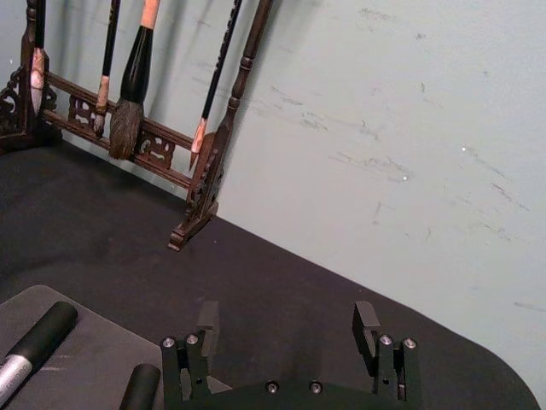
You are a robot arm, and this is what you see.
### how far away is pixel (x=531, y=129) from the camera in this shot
Around 0.315m

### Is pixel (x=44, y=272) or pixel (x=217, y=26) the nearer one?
Pixel (x=44, y=272)

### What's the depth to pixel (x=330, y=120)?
Around 0.367m

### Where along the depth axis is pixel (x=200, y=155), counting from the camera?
Around 0.363m

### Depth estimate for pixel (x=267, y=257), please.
Around 0.412m

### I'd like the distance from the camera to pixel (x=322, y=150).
Around 0.382m

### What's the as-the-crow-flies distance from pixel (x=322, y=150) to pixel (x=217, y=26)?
Around 0.181m

